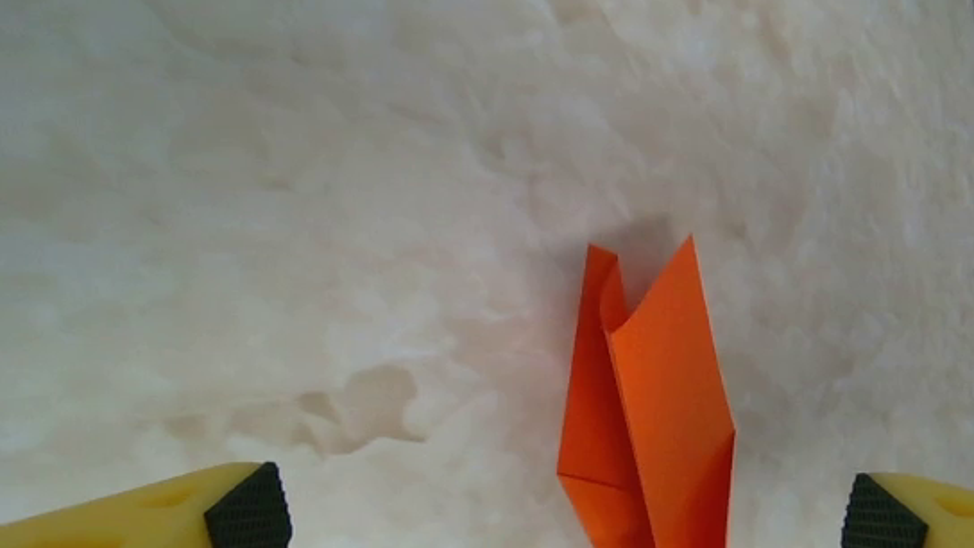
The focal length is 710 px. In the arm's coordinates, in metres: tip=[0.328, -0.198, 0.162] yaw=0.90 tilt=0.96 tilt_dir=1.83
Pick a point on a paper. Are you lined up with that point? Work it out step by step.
Paper: at (656, 436)
Spot straight below the gripper: (235, 463)
Gap right in the image ≈ 0.131 m
Gap up in the image ≈ 0.010 m
Image right, in the arm's axes = (cos(yaw), sin(yaw)) = (cos(0.90), sin(0.90)) = (0.622, 0.783)
Image up, in the arm's axes = (-sin(yaw), cos(yaw)) = (-0.783, 0.622)
Move = gap right × image right + gap up × image up = 0.131 × (0.622, 0.783) + 0.010 × (-0.783, 0.622) = (0.074, 0.109) m
Target = tip + move = (0.328, -0.198) + (0.074, 0.109) = (0.402, -0.089) m
Distance to move = √(0.074² + 0.109²) = 0.132 m
Lined up (within 0.02 m)? 0.132 ≥ 0.02, so no
